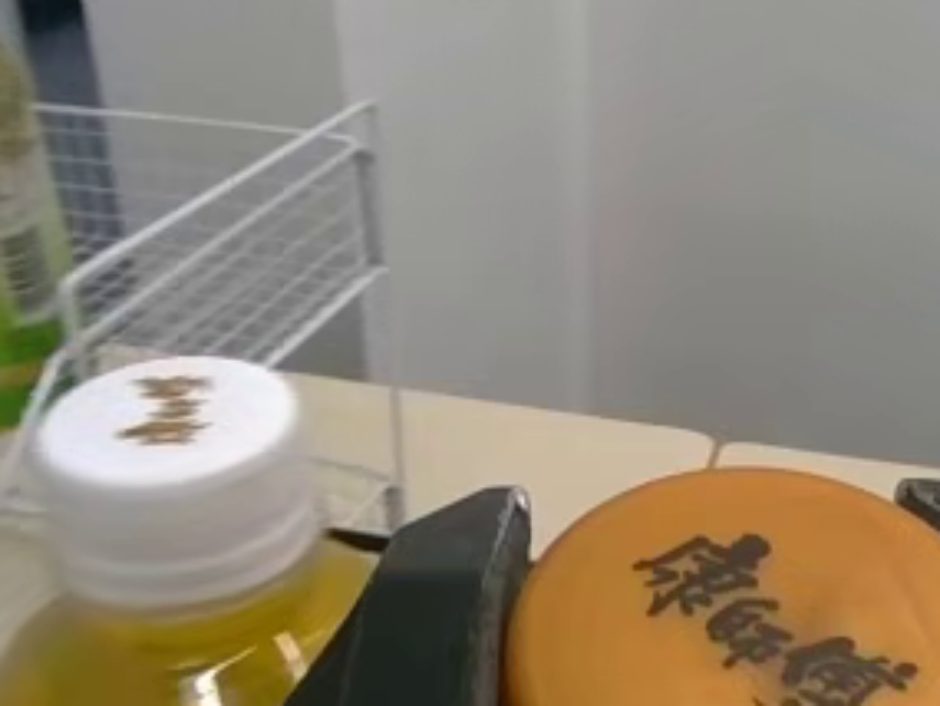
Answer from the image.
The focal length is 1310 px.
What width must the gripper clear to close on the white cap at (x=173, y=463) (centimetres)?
2.9 cm

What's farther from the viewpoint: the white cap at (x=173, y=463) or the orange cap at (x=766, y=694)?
the white cap

